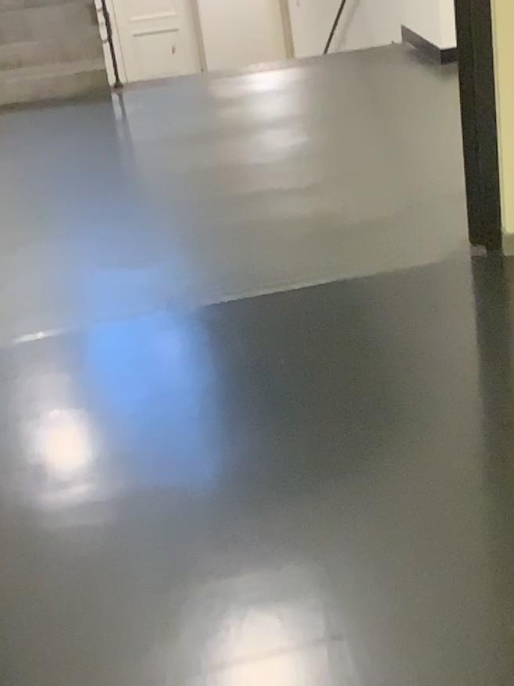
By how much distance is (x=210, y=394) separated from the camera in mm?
3471

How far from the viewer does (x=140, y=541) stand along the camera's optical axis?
2808 mm

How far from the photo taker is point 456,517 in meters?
2.71

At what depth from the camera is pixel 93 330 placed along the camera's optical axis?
4.03 m

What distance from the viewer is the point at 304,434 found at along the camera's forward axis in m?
3.17

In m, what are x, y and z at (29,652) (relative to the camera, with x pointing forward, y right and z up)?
(2.49, -0.45, -0.61)

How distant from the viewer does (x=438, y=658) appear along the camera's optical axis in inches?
89.7

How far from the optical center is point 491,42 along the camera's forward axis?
3883mm

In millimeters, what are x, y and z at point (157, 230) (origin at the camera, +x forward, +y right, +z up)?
(4944, -389, 446)

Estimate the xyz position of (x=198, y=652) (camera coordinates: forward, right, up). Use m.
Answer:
(2.41, -0.11, -0.59)

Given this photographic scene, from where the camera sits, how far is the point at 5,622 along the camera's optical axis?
8.52ft

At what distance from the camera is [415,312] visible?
12.6 ft
